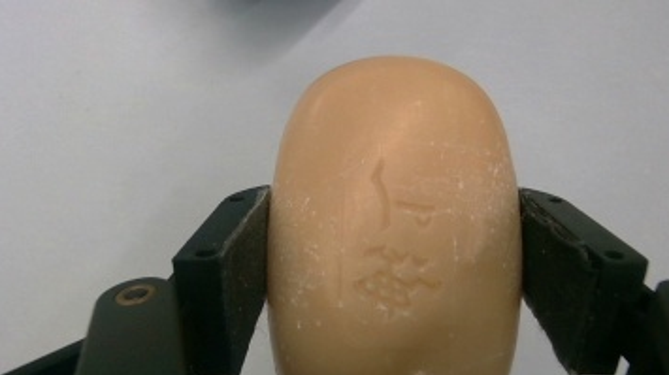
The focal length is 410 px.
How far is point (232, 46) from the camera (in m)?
0.213
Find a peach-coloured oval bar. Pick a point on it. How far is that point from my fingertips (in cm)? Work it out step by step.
Where the fingertips would meet: at (383, 208), depth ≈ 10.8 cm
Peach-coloured oval bar: at (394, 230), depth ≈ 8.5 cm
Ahead = object depth - fingertip depth = 8.5 - 10.8 = -2.3 cm
Right of the fingertips ≈ 0.1 cm
Down from the fingertips ≈ 0.6 cm
Straight-line distance = sqrt(ahead^2 + right^2 + down^2) = sqrt((-2.3)^2 + 0.1^2 + 0.6^2) = 2.4 cm
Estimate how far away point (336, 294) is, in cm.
8.4
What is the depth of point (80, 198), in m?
0.195
